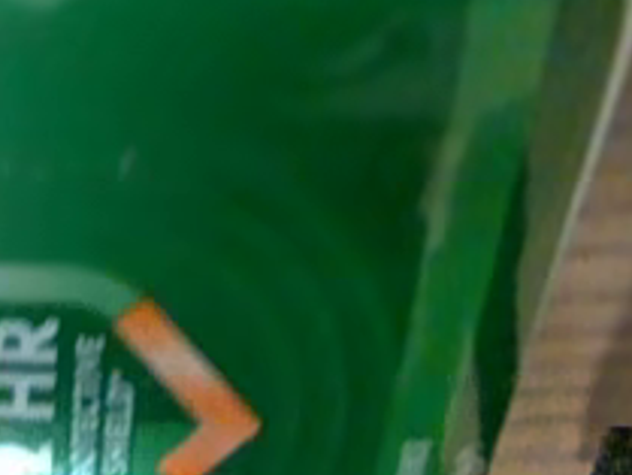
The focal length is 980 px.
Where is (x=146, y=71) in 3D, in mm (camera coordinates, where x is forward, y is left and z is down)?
(51, 9, -9)

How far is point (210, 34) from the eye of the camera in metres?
0.051

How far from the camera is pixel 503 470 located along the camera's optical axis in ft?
0.366

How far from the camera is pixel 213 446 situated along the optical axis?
64 millimetres

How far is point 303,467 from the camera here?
6.6cm

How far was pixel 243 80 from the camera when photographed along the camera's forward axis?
52 millimetres

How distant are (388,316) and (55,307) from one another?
20 mm

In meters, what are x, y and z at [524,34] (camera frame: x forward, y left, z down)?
(0.056, -0.011, -0.011)

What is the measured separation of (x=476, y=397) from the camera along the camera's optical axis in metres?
0.069

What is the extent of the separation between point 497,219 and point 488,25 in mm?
13

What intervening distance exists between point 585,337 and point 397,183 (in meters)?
0.051

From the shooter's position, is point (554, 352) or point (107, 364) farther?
point (554, 352)

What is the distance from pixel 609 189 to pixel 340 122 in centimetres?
4.6

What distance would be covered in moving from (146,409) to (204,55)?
0.91 inches

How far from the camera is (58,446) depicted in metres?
0.062

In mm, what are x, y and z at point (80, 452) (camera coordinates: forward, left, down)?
(62, 15, 14)

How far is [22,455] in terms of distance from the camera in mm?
62

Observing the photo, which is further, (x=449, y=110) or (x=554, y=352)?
(x=554, y=352)

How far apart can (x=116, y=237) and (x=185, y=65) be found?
11mm

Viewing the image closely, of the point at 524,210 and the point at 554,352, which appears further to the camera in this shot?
the point at 554,352

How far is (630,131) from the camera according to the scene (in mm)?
91
